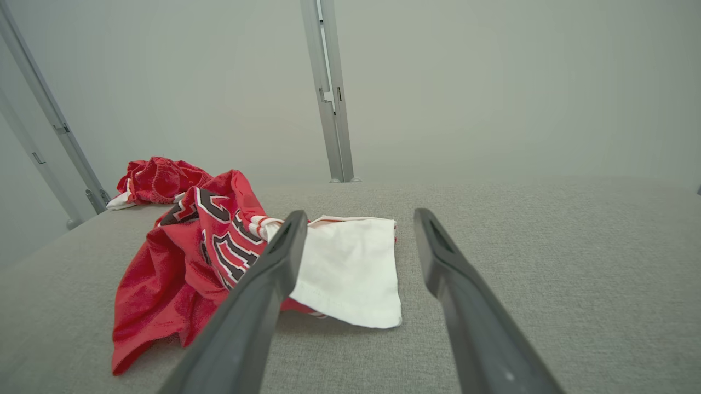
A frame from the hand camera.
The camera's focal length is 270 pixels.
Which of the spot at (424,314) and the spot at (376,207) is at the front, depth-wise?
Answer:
From the camera's viewpoint, the closer of the spot at (424,314) and the spot at (376,207) is the spot at (424,314).
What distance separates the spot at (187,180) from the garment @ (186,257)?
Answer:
The spot at (187,180) and the garment @ (186,257) are 344 mm apart.
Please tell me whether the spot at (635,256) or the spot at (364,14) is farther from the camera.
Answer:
Of the spot at (635,256) and the spot at (364,14), the one with the larger depth is the spot at (364,14).
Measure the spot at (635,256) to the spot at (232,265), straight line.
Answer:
distance from the spot at (635,256) to the spot at (232,265) is roughly 378 mm
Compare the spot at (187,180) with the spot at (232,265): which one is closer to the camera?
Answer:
Between the spot at (187,180) and the spot at (232,265), the lens is nearest to the spot at (232,265).
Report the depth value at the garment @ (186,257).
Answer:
The camera's distance to the garment @ (186,257) comes out to 229 mm.
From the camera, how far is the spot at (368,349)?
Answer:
Along the camera's viewing axis, the spot at (368,349) is 208 mm out.
